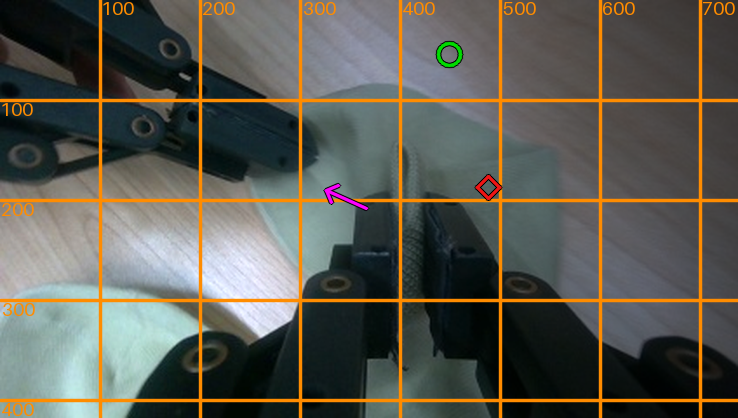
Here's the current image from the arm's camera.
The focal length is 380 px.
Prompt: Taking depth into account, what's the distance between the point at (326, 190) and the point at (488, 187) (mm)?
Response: roughly 49 mm

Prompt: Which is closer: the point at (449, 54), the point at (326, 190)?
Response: the point at (326, 190)

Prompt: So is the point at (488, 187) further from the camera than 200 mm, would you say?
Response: no

